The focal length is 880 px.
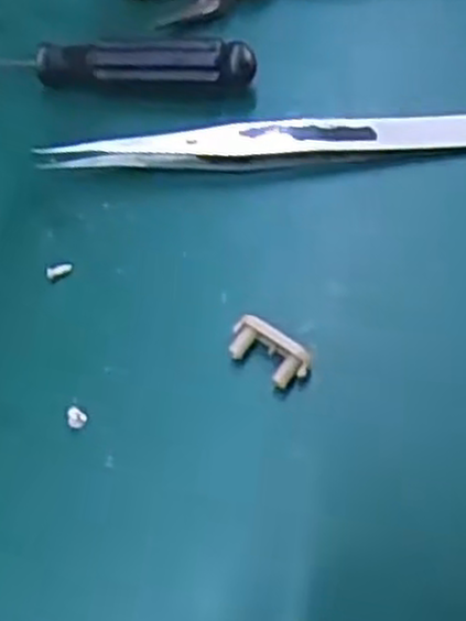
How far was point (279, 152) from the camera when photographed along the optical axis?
0.722 ft

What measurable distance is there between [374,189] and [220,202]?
0.128 ft

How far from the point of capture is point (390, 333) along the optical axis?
8.02 inches

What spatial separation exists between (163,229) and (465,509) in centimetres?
9.5

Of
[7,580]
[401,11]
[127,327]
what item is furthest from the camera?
[401,11]

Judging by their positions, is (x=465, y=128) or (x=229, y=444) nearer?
(x=229, y=444)

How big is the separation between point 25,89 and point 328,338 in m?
0.11

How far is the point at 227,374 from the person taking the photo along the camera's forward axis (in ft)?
0.66

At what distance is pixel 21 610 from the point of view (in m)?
0.18

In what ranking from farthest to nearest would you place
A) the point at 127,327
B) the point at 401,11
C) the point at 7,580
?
the point at 401,11 → the point at 127,327 → the point at 7,580

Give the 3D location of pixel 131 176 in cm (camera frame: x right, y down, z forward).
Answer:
(-2.6, -3.5, 22.6)

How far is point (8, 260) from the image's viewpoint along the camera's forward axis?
0.724 ft

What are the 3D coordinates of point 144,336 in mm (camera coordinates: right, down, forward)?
(-20, 6, 206)

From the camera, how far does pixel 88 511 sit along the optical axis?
19.3cm

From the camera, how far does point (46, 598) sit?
0.18 m

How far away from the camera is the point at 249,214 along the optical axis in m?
0.22

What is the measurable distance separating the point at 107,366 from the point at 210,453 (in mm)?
31

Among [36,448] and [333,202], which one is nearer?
[36,448]

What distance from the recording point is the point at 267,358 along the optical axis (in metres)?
0.20

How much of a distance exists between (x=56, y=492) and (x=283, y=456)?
0.05m

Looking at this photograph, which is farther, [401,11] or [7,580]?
[401,11]

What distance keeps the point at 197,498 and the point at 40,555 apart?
0.03 meters

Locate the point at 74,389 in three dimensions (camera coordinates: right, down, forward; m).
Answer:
(-0.036, 0.018, 0.202)
